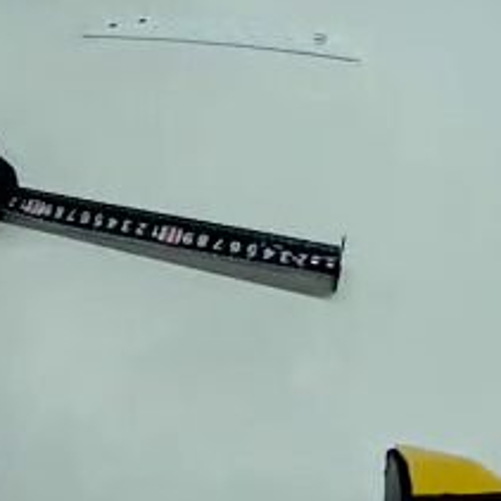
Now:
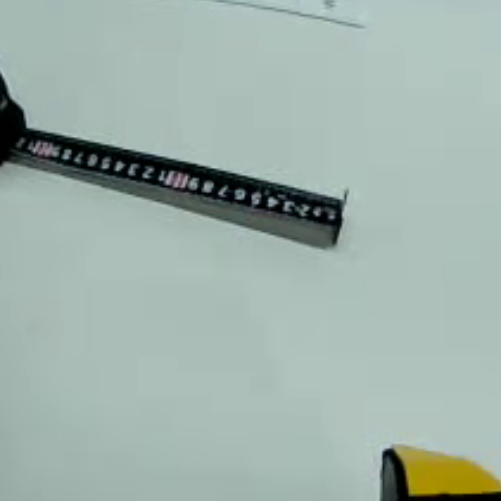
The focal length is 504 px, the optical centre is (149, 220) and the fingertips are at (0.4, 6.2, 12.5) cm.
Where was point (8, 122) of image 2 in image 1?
out of view
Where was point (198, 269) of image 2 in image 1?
[195, 325]
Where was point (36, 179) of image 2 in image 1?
[30, 238]
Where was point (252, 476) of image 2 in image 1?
out of view
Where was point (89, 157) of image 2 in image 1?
[81, 215]
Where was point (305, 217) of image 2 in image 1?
[302, 266]
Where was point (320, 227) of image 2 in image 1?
[319, 276]
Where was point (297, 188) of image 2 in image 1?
[294, 237]
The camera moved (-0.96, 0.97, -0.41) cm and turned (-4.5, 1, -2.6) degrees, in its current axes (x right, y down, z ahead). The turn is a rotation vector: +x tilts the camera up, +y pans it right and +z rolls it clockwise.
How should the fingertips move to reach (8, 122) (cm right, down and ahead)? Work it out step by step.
In image 1: out of view, so can't triangulate
Depth by eye ≈ 33.3 cm
Right of the camera ≈ -9.7 cm
Down from the camera ≈ -6.8 cm
Offset = (right, down, depth) - fingertips = (-9.7, -6.8, 33.3) - (0.4, 6.2, 12.5) = (-10.1, -13.0, 20.8) cm
Between the fingers? no
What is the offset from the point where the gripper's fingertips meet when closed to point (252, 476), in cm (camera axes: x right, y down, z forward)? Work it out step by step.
In image 1: out of view, so can't triangulate
Depth by eye ≈ 20.3 cm
Right of the camera ≈ 4.7 cm
Down from the camera ≈ 11.5 cm
Offset = (right, down, depth) - fingertips = (4.7, 11.5, 20.3) - (0.4, 6.2, 12.5) = (4.3, 5.3, 7.8) cm
Between the fingers? no
